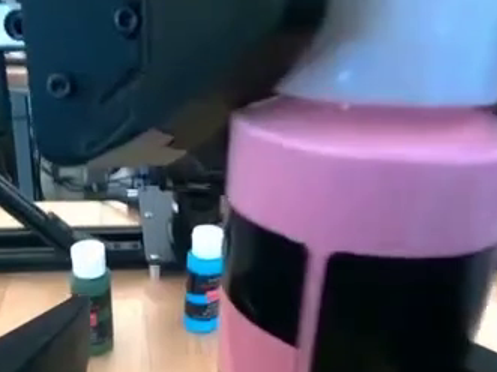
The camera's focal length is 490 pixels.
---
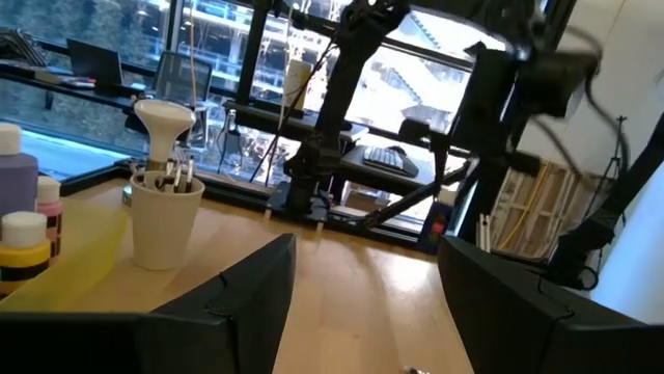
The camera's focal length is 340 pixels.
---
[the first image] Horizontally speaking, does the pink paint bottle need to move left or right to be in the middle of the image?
left
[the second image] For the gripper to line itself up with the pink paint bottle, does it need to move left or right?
left
